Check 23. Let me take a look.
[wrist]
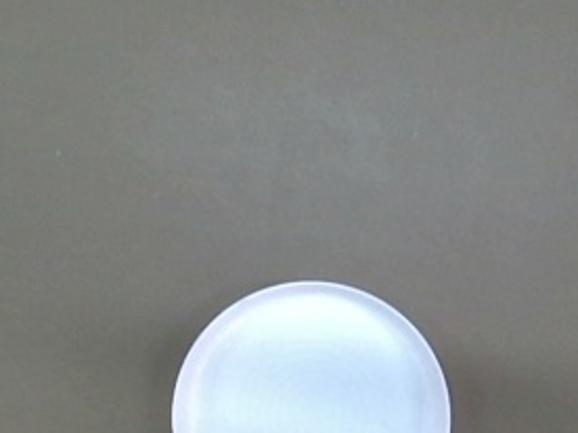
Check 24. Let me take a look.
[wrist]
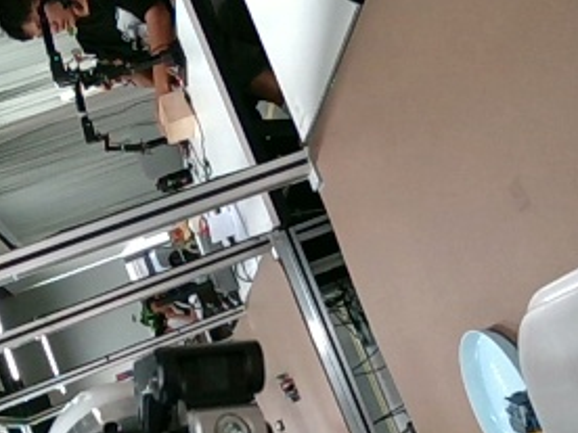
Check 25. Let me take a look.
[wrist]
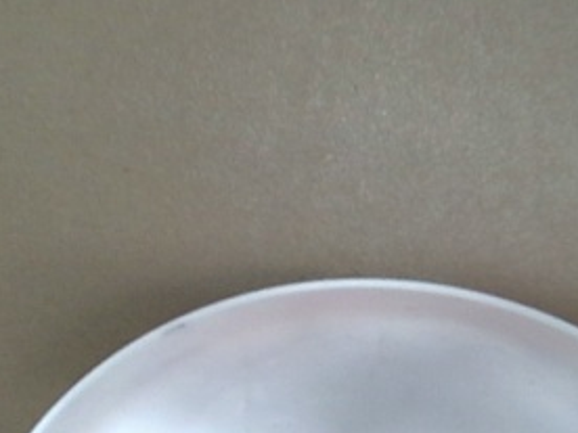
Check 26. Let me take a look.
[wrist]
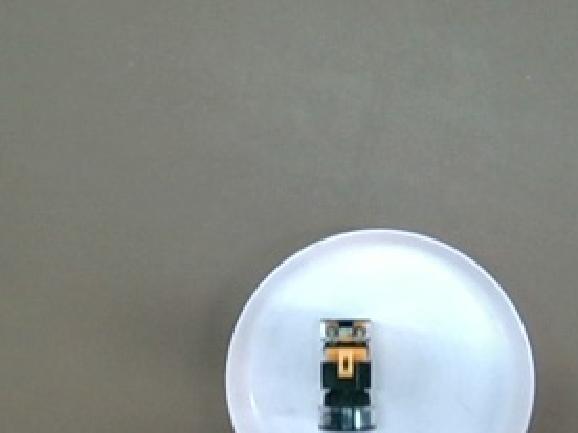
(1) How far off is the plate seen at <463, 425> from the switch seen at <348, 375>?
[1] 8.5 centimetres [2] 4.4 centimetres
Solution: [1] 8.5 centimetres
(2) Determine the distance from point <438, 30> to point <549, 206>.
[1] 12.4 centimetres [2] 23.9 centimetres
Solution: [1] 12.4 centimetres
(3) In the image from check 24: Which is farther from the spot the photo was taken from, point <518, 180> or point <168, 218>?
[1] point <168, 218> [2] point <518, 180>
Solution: [1] point <168, 218>
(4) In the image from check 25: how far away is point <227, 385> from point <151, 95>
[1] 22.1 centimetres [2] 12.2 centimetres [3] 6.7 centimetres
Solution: [3] 6.7 centimetres
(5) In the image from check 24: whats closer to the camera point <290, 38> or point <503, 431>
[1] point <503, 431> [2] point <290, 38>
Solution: [1] point <503, 431>
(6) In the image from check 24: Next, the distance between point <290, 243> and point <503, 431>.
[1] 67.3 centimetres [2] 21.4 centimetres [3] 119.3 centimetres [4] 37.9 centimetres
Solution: [3] 119.3 centimetres
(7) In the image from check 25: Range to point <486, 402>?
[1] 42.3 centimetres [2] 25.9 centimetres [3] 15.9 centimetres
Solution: [3] 15.9 centimetres
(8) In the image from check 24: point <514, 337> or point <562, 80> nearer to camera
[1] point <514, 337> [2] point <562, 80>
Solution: [2] point <562, 80>
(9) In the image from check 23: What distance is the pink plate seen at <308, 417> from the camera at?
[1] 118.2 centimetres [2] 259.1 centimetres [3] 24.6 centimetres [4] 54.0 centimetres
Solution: [4] 54.0 centimetres
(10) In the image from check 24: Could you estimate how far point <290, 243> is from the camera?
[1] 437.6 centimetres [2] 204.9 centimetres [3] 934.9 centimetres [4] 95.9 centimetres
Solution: [2] 204.9 centimetres
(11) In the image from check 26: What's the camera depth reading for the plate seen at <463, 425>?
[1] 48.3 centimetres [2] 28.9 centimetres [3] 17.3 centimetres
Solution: [1] 48.3 centimetres
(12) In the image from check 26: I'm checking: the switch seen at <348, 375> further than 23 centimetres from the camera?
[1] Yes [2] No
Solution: [1] Yes
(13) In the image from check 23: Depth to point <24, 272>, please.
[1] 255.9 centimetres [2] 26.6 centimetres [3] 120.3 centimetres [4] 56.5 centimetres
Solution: [4] 56.5 centimetres
